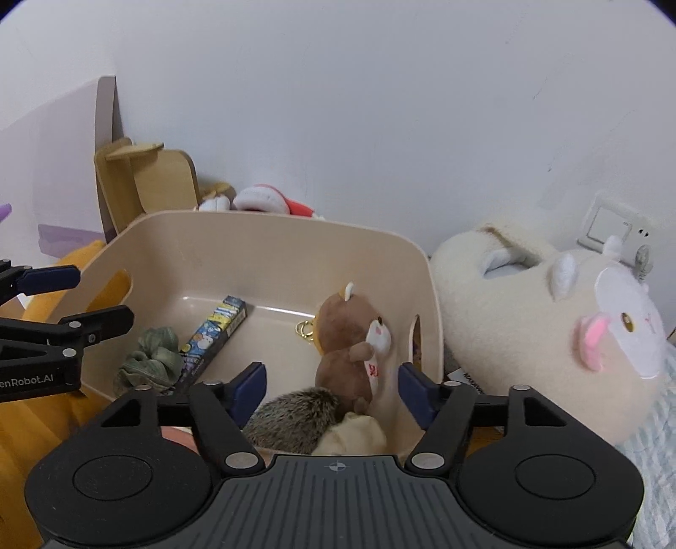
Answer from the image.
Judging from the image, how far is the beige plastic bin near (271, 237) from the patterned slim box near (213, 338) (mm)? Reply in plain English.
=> Just about 115 mm.
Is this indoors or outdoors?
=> Indoors
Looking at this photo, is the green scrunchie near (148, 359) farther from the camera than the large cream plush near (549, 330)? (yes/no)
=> yes
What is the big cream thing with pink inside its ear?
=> It is a plush animal toy or cushion.
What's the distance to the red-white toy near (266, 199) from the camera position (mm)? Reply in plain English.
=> It's roughly 422 mm from the lens.
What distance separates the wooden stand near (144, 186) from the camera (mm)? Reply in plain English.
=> About 444 mm from the camera.
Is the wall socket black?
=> No, the wall socket is white.
